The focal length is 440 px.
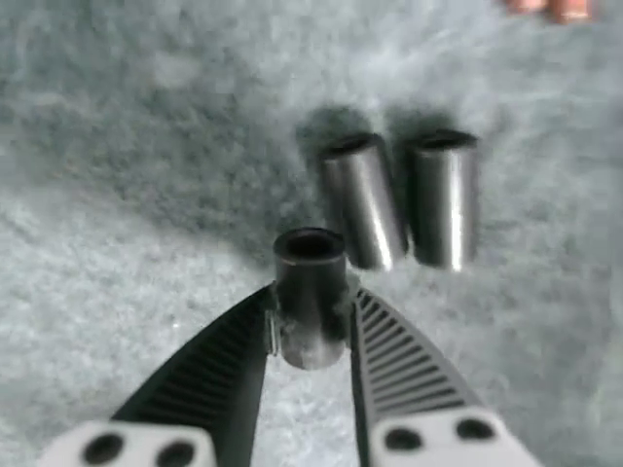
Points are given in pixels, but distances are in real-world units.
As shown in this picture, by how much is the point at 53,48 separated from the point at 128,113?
0.075 ft

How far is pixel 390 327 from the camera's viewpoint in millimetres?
108

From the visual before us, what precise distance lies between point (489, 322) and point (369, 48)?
95 mm

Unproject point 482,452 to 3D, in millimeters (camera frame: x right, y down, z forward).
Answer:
(26, 34, 68)

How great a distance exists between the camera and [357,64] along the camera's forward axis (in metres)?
0.111

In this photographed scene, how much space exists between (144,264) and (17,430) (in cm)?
10.2

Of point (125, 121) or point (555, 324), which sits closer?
point (125, 121)

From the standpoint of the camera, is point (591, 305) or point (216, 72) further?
point (591, 305)

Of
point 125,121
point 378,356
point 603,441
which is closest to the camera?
point 378,356

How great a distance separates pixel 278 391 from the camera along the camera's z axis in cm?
16.1

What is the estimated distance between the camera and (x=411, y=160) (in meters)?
0.115

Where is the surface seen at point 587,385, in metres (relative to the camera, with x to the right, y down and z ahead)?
(0.098, 0.054, 0.155)

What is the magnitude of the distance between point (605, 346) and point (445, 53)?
0.113m

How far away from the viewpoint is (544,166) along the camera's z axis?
0.122 metres

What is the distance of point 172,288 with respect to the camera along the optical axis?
0.470 feet

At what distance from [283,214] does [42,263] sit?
3.13 inches

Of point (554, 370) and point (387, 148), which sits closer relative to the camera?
point (387, 148)

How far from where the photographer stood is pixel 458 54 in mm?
109

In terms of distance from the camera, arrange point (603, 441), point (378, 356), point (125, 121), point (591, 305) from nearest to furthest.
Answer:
point (378, 356) → point (125, 121) → point (591, 305) → point (603, 441)

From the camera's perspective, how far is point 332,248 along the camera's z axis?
0.363 ft

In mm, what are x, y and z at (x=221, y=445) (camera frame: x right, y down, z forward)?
(-16, 37, 77)

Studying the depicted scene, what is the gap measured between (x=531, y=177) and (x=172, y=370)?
0.346 ft

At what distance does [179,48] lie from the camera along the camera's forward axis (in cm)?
11.0
